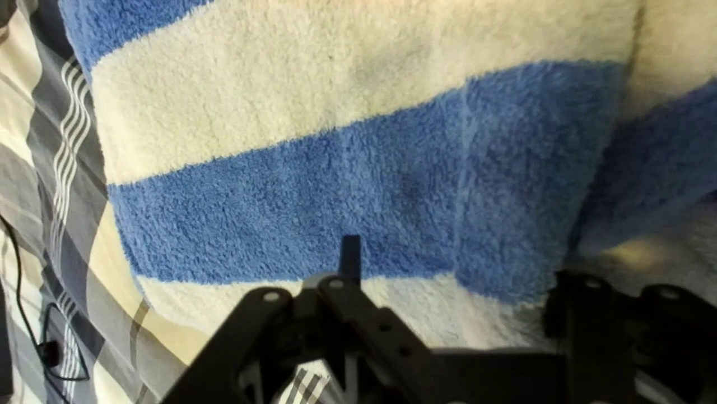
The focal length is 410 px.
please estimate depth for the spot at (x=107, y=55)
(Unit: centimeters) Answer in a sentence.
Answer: The range from the camera to the spot at (x=107, y=55) is 22.9 cm.
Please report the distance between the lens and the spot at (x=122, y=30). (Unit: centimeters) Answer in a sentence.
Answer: Looking through the camera, the spot at (x=122, y=30) is about 21.8 cm away.
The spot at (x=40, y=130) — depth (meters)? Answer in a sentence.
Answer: The camera is separated from the spot at (x=40, y=130) by 0.413 m.
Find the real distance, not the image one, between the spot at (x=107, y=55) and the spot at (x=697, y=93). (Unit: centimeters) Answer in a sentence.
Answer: A string stretched from the spot at (x=107, y=55) to the spot at (x=697, y=93) would measure 26.8 cm.
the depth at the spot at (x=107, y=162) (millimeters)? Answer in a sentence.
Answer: From where the picture was taken, the spot at (x=107, y=162) is about 271 mm away.
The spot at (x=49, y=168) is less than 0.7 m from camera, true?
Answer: Yes.
